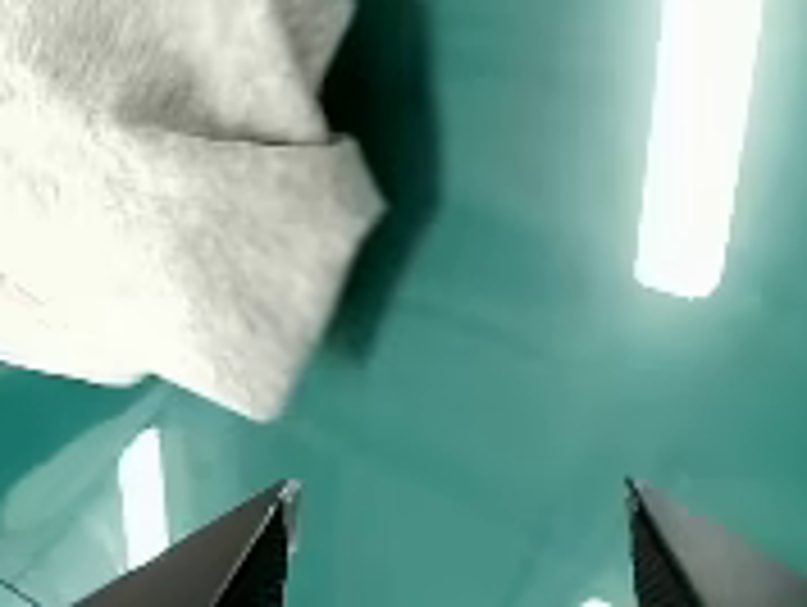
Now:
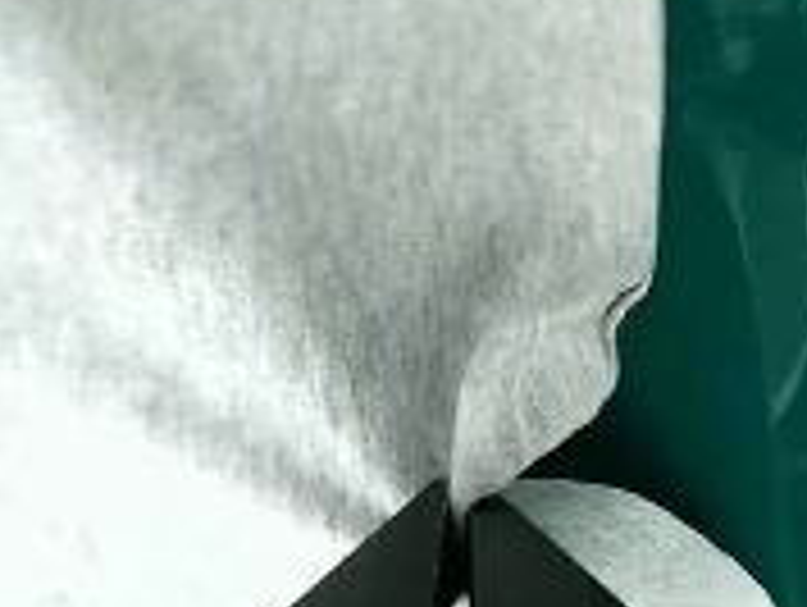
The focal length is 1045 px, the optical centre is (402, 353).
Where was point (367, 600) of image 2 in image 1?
on the gripper
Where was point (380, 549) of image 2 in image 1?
on the gripper
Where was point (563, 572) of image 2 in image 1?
on the gripper
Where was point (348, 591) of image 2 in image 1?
on the gripper
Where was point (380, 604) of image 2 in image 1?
on the gripper
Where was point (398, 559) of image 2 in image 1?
on the gripper
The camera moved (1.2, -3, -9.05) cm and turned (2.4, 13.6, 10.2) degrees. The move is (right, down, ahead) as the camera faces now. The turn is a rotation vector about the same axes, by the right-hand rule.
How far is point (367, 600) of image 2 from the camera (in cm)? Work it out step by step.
Same point in image 1: it moves with the camera, so can't triangulate
Estimated depth ≈ 12.1 cm
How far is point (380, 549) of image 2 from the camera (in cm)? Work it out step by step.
Same point in image 1: it moves with the camera, so can't triangulate
Estimated depth ≈ 13.7 cm
